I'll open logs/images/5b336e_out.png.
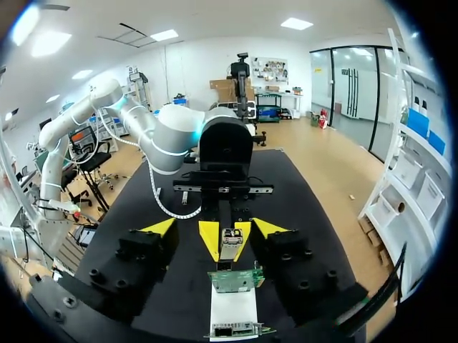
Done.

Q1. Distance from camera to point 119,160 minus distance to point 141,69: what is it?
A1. -0.57 metres

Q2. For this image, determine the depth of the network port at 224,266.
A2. 0.13 metres

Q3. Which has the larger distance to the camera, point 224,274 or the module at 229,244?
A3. point 224,274

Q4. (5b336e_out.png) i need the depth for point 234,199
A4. 0.18 metres

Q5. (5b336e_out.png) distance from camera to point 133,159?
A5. 2.58 metres

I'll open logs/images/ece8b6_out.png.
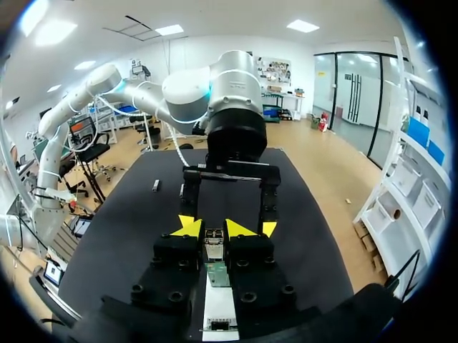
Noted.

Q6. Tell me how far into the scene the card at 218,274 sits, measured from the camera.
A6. 0.15 metres

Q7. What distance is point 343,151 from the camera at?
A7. 2.19 metres

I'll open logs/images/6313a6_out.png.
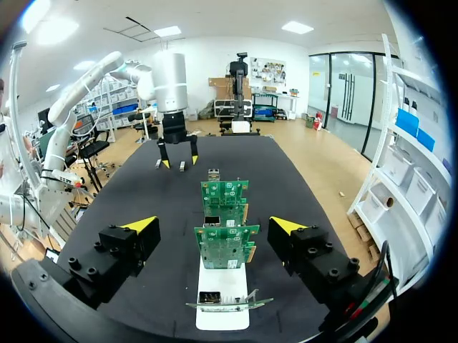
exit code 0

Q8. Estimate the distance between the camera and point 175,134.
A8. 0.41 metres

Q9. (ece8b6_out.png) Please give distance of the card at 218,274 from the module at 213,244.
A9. 0.08 metres

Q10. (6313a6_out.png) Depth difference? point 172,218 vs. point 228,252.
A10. 0.17 metres

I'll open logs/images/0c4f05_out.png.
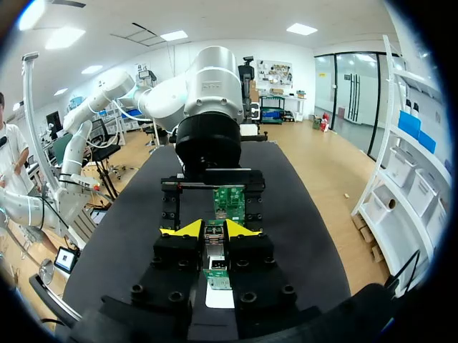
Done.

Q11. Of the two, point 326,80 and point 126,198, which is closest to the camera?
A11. point 126,198

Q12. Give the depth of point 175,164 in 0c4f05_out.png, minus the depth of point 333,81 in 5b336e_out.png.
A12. -1.94 metres

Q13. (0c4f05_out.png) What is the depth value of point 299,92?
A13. 3.58 metres

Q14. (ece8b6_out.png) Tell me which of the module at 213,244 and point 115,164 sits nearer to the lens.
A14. the module at 213,244

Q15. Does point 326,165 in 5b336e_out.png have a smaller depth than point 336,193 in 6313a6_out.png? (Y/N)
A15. N

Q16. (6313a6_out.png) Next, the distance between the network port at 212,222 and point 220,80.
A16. 3.73 metres

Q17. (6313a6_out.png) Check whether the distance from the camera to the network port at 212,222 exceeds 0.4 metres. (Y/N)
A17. N

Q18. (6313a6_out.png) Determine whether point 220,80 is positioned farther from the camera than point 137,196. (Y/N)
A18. Y

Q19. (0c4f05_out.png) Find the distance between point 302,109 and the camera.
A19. 3.88 metres

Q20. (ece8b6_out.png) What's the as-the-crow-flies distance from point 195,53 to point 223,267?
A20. 4.28 metres

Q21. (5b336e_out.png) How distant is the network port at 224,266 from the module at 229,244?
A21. 0.06 metres

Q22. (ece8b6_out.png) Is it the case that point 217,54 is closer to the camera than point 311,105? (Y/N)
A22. Y

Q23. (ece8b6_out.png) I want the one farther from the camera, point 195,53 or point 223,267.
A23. point 195,53

